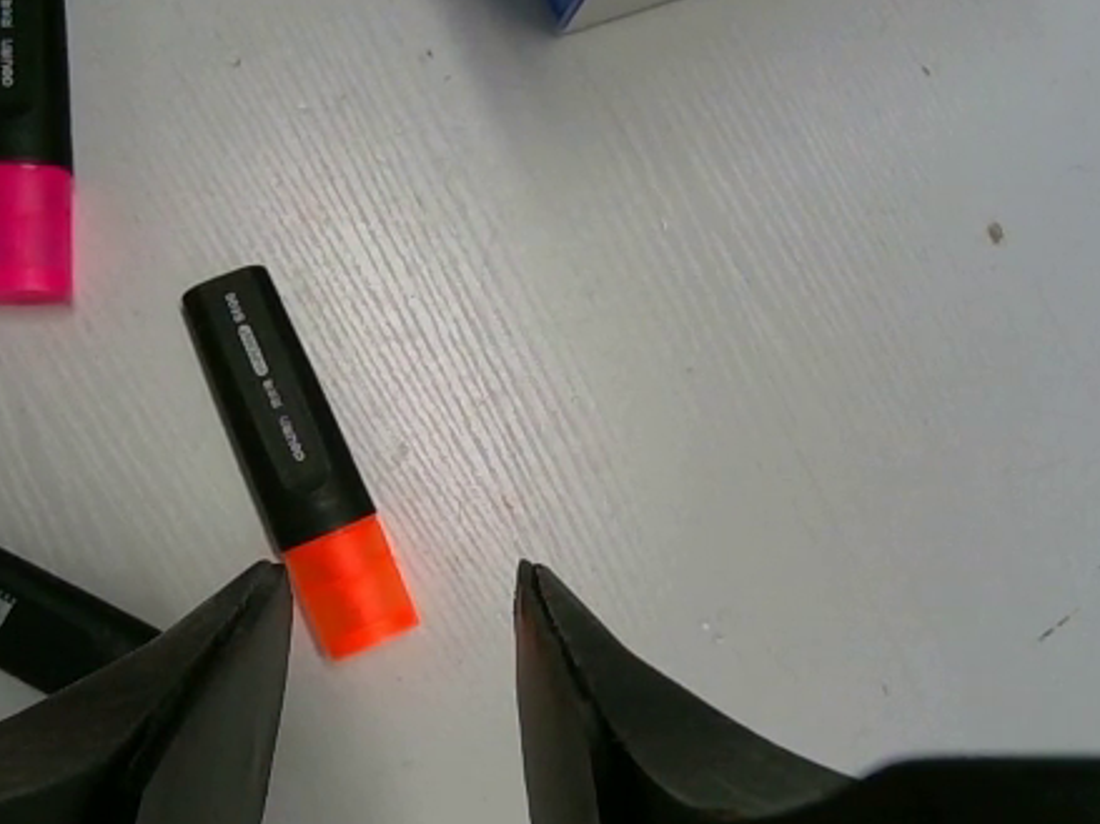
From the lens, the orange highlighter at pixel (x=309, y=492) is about 25 centimetres away.
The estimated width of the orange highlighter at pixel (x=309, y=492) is 3 centimetres.
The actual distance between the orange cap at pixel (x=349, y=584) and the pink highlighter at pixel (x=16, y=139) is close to 14 centimetres.
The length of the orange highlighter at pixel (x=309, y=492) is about 10 centimetres.
